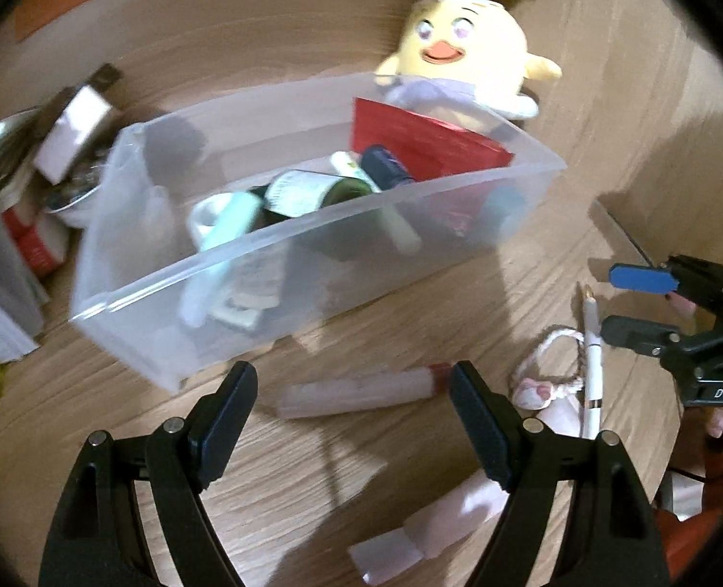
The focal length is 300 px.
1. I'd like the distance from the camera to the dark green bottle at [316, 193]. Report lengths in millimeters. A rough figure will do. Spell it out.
One hundred thirty-three millimetres
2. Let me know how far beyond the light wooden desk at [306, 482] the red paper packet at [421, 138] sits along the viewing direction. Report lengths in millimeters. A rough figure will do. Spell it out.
Eighty-nine millimetres
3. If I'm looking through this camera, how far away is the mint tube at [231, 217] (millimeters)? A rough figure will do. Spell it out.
One hundred thirty millimetres
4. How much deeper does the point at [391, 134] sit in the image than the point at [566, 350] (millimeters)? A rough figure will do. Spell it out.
Fifty-seven millimetres
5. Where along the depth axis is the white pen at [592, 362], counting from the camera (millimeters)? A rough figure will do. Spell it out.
One hundred thirty-four millimetres
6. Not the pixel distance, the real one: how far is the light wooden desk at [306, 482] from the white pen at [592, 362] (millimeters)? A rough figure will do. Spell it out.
One hundred sixty-nine millimetres
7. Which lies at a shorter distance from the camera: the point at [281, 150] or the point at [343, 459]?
The point at [343, 459]
